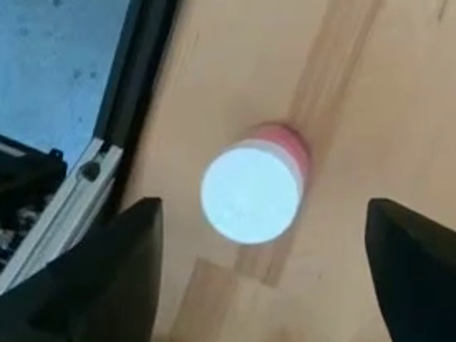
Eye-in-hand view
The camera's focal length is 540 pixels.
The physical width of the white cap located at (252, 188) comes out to four centimetres.
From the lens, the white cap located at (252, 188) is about twenty-one centimetres away.
